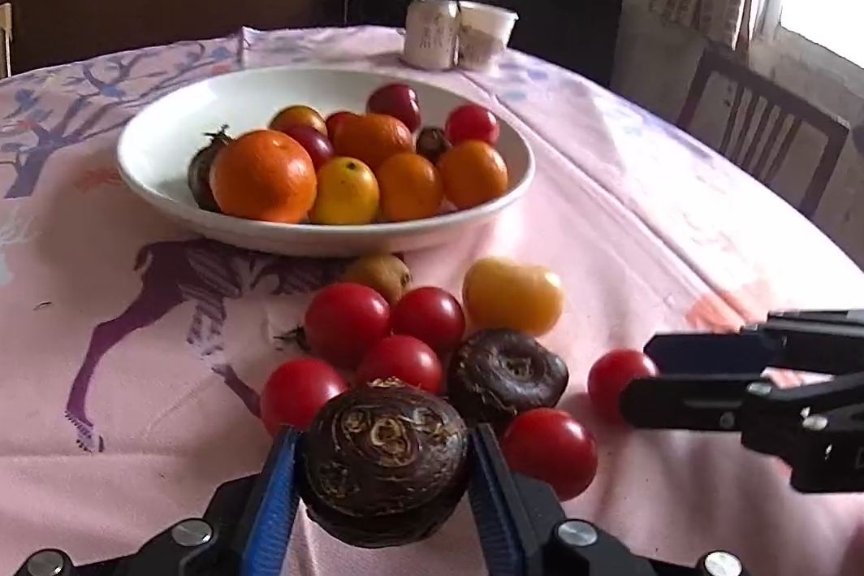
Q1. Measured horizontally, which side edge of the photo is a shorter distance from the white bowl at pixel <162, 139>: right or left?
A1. Left

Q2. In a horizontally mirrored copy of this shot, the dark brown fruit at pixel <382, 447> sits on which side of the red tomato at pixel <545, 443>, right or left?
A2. Right

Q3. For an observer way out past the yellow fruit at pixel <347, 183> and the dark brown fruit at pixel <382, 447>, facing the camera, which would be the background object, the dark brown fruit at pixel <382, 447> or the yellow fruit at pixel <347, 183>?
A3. The dark brown fruit

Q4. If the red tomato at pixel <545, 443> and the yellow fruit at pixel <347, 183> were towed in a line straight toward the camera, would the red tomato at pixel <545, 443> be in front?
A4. Yes

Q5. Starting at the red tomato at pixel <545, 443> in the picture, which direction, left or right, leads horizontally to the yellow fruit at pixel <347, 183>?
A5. Left

